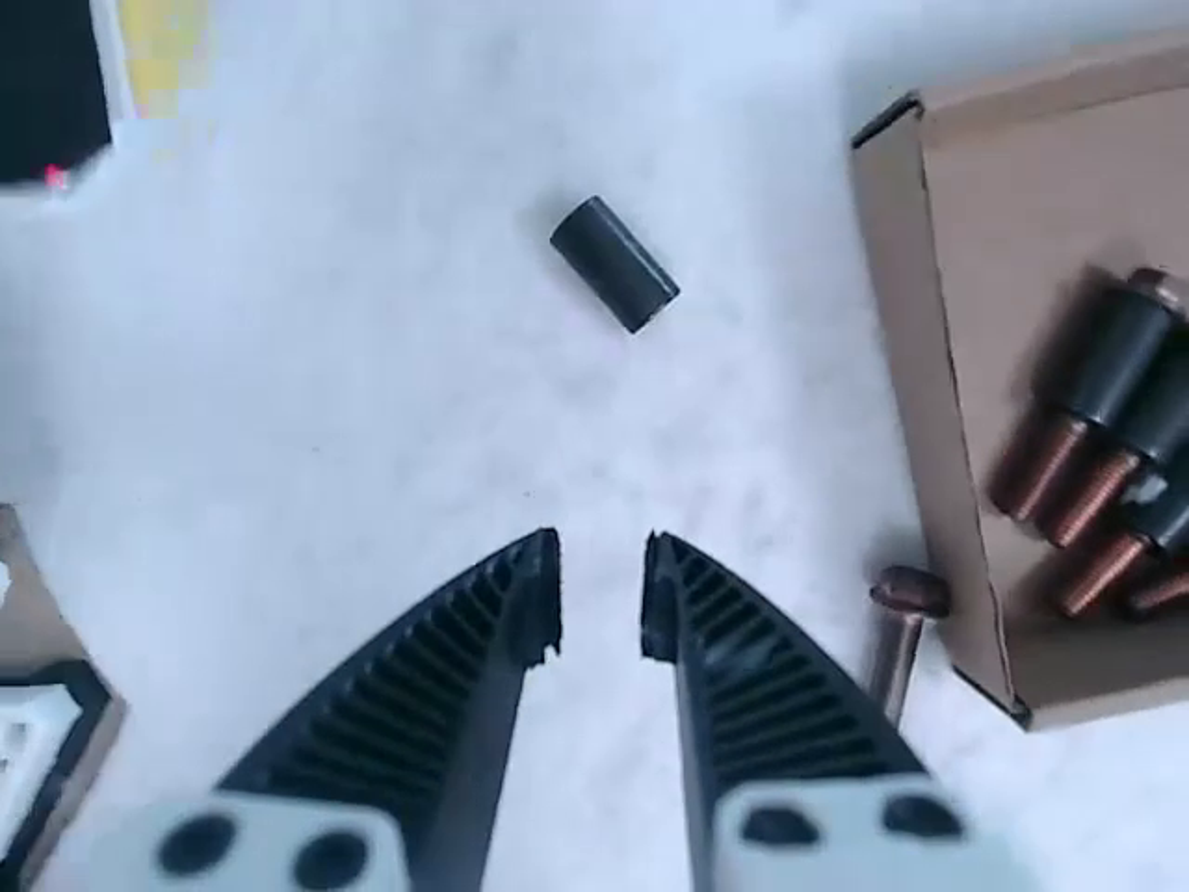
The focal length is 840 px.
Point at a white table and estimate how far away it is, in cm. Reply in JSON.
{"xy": [337, 428], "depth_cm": 23.3}
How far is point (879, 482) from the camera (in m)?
0.243
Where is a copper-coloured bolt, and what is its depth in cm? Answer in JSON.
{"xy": [905, 599], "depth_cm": 23.2}
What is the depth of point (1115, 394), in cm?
22.7
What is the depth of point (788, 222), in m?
0.239
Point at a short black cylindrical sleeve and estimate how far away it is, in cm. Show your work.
Location: (614, 266)
Endpoints: (570, 214), (657, 313)
Size in pixels = sqrt((657 - 570)**2 + (313 - 214)**2) = 132 px
Physical size ~ 3.4 cm
Distance from the camera = focal length * physical size / size in pixels = 840 * 3.4 / 132 = 21.6 cm
